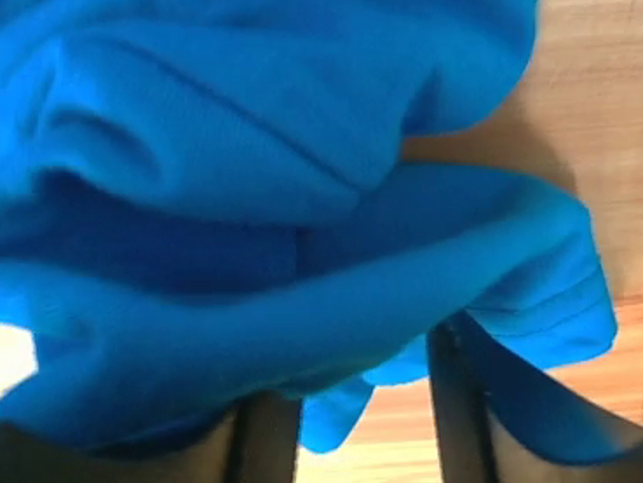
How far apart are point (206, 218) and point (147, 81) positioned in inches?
0.77

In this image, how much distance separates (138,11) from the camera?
0.09 metres

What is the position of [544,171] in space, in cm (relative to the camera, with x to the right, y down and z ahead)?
(4.4, -1.4, 12.9)

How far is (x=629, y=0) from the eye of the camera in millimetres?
103

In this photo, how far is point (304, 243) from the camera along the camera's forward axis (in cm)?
10.2

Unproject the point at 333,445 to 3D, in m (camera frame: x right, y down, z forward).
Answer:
(0.003, 0.051, 0.171)

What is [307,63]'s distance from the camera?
8.3 centimetres

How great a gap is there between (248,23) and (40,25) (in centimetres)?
3.1

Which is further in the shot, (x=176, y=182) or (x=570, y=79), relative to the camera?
(x=570, y=79)

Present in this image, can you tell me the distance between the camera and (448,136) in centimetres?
12.4

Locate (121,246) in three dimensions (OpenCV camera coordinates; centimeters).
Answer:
(-2.7, 0.1, 9.3)

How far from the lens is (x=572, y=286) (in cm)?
13.0

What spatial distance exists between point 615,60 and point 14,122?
95 mm

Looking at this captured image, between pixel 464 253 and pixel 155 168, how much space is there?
0.160 ft

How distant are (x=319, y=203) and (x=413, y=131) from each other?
0.060 feet

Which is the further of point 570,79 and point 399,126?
point 570,79

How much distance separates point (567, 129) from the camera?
121 mm

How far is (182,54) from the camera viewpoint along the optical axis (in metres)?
0.08

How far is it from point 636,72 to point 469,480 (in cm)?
7.3

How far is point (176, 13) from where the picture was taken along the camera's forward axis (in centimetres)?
8.5

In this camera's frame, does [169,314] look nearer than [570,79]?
Yes
